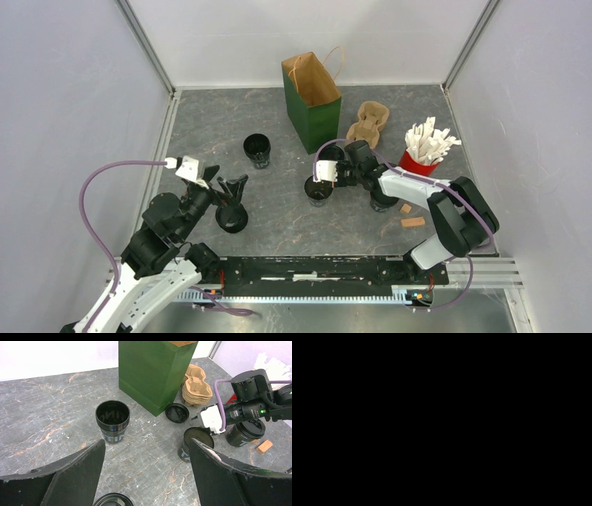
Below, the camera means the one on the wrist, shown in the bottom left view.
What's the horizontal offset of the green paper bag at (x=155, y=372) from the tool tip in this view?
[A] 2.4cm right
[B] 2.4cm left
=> A
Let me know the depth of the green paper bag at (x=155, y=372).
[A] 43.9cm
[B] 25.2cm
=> A
